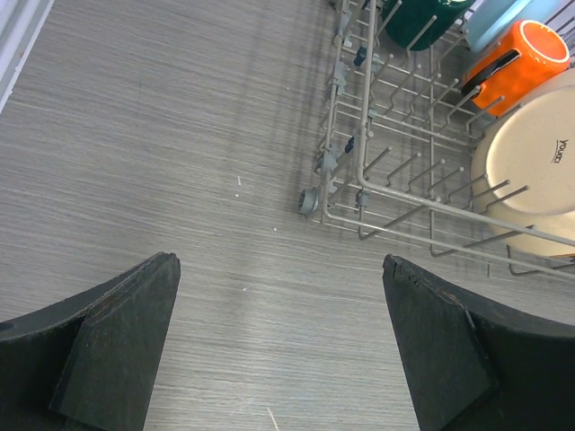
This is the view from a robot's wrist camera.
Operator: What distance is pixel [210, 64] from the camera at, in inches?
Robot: 16.7 inches or so.
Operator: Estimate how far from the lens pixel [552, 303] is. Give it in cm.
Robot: I'd estimate 46.0 centimeters.
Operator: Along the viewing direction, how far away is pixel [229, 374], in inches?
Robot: Estimated at 13.1 inches.
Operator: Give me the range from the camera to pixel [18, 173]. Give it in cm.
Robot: Close to 33.1 centimeters.
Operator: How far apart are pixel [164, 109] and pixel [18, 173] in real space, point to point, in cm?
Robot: Best guess: 15.5 centimeters.
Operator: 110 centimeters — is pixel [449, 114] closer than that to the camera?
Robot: yes
